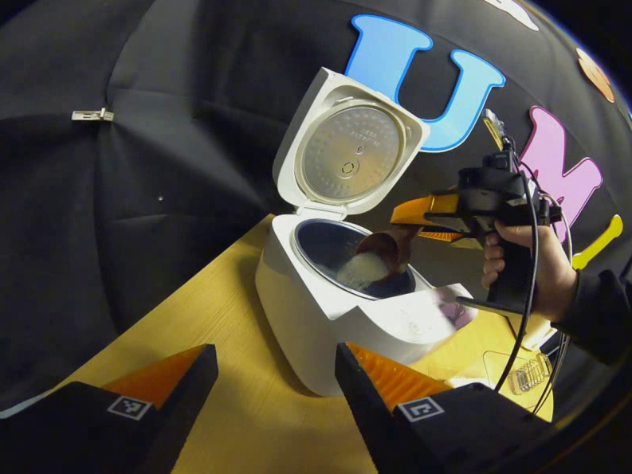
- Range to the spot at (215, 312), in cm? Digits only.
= 34.1
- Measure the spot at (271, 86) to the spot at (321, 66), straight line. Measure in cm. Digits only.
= 12.0
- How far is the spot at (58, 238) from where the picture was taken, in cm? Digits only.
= 35.0
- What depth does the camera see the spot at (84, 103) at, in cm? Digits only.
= 28.8
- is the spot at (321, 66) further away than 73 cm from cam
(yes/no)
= No.
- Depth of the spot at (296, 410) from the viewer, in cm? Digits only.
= 24.0
